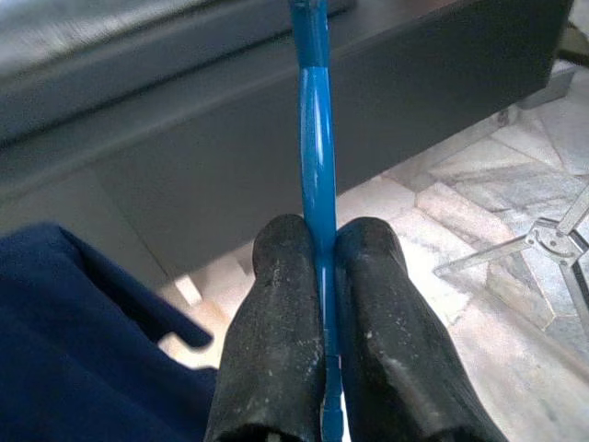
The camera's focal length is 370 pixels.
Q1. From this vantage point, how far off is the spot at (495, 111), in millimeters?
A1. about 918 mm

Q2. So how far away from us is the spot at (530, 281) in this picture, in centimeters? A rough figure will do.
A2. about 83 cm

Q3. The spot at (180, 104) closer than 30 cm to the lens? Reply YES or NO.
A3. NO

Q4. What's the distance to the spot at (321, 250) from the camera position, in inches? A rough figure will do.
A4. about 4 in

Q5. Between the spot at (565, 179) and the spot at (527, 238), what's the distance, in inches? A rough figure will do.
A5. about 22 in

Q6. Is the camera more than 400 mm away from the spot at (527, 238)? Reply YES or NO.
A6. YES

